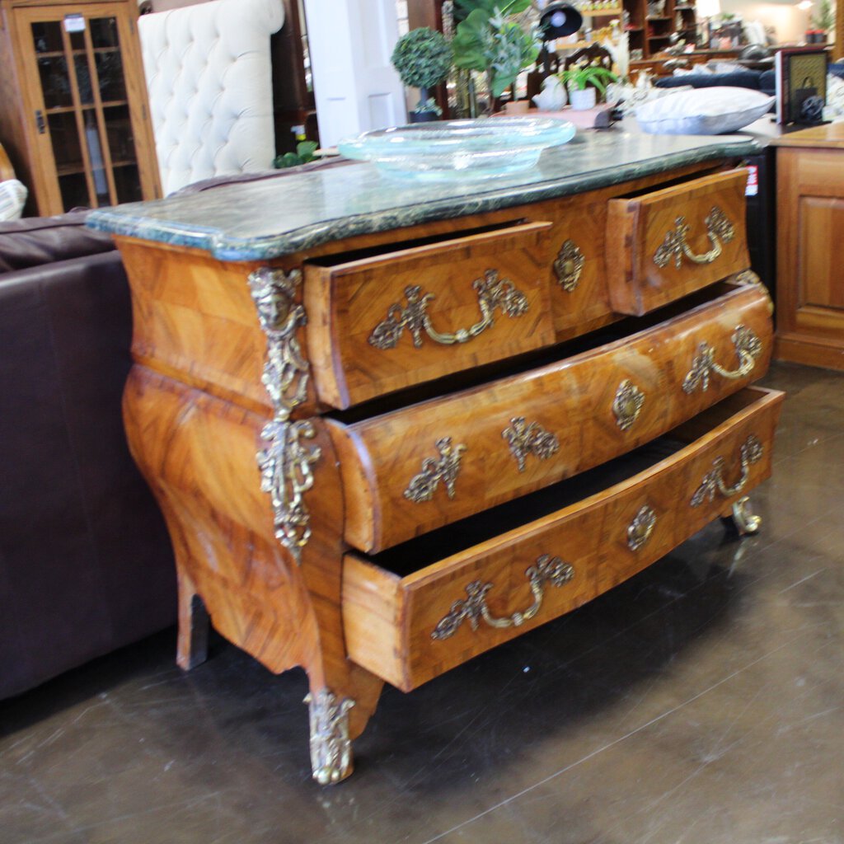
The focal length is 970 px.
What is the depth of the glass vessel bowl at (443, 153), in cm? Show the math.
Opposite edges: (340, 156), (574, 136)
Physical size ≈ 38.2 cm
Size in the image = √((574 - 340)² + (156 - 136)²) = 235 px
Depth = focal length × physical size / size in the image = 970 × 38.2 / 235 = 157.7 cm
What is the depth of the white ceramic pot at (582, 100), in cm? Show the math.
Opposite edges: (569, 98), (596, 98)
Physical size ≈ 11.2 cm
Size in the image = 596 - 569 = 27 px
Depth = focal length × physical size / size in the image = 970 × 11.2 / 27 = 402.4 cm
